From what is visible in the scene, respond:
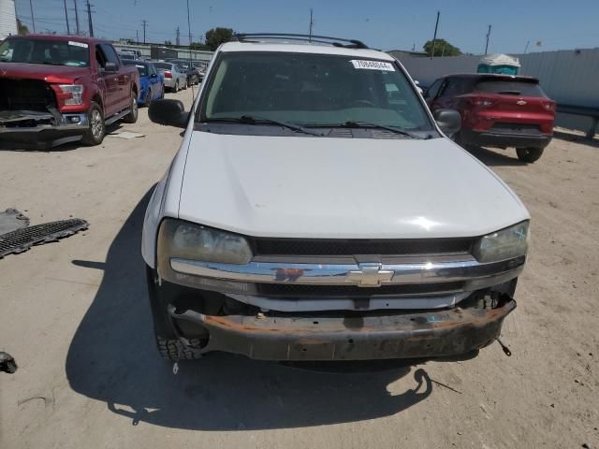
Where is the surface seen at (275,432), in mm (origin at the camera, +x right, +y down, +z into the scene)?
(-122, 1061, 2328)

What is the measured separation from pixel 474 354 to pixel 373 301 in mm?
682

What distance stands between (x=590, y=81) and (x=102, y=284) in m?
18.1

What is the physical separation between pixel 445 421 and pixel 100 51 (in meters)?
9.77

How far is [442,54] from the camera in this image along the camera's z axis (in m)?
63.6

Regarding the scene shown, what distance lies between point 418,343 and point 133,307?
215cm

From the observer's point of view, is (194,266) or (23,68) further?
(23,68)

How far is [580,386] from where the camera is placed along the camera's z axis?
274 centimetres

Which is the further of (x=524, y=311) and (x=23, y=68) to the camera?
(x=23, y=68)

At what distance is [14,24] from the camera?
31984 mm

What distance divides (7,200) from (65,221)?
4.07 ft

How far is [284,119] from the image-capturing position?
3211mm

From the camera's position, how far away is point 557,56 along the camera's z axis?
18.3 metres

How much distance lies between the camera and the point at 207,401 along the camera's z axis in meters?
2.50

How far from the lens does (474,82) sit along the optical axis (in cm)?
876

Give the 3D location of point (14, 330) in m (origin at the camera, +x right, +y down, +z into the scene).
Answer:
(-1.87, 0.70, 3.00)

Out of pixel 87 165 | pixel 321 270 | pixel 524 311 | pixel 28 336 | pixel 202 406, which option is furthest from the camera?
pixel 87 165

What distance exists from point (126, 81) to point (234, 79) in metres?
8.54

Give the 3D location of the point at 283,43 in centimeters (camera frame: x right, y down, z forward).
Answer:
(-15, -164, 412)

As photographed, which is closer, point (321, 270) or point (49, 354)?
point (321, 270)

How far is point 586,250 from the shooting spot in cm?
477

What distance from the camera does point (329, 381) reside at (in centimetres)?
273

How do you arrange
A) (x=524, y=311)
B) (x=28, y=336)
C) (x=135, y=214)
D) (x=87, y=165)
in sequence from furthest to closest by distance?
(x=87, y=165), (x=135, y=214), (x=524, y=311), (x=28, y=336)
